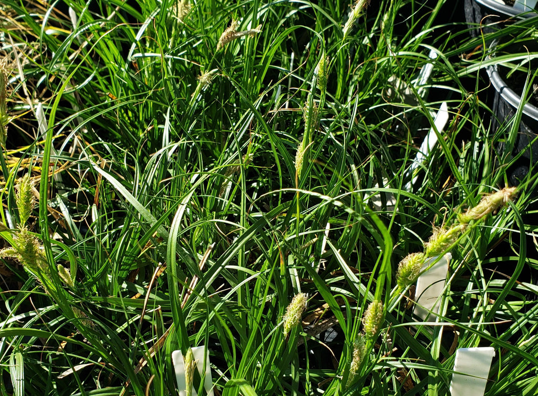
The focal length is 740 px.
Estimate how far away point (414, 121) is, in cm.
62.2
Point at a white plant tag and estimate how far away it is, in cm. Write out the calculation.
Position in the image: (428, 143)
Opposite edges: (405, 189), (445, 102)
Size in pixels = sqrt((445 - 405)**2 + (189 - 102)**2) = 96 px
Real size ~ 6.9 cm
Depth = focal length * real size / size in pixels = 740 * 6.9 / 96 = 53.2 cm
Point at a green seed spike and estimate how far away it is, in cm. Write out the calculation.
Position in the image: (294, 312)
Opposite edges: (284, 336), (303, 293)
Size in pixels = sqrt((303 - 284)**2 + (336 - 293)**2) = 47 px
Real size ~ 2.1 cm
Depth = focal length * real size / size in pixels = 740 * 2.1 / 47 = 33.1 cm
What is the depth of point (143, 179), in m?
0.471
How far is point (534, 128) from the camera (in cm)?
52.8
